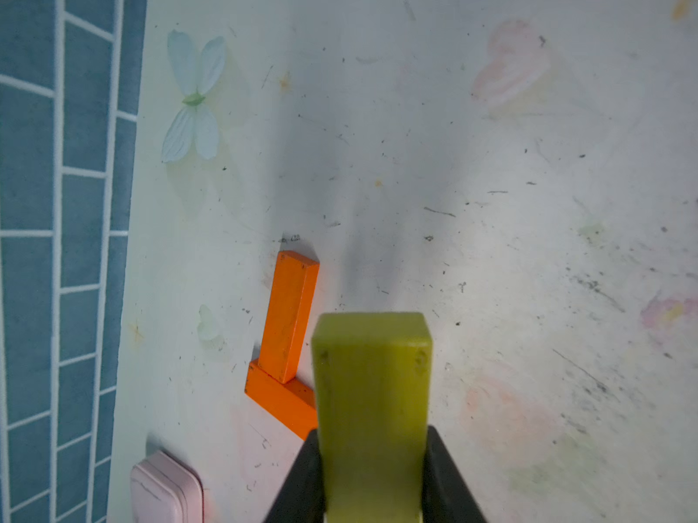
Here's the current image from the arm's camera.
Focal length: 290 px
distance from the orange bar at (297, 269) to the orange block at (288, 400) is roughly 9 cm
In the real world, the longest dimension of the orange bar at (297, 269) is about 9 cm.
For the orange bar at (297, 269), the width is 3 cm.
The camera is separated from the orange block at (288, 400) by 22 cm.
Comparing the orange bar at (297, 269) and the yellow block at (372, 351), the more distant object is the orange bar.
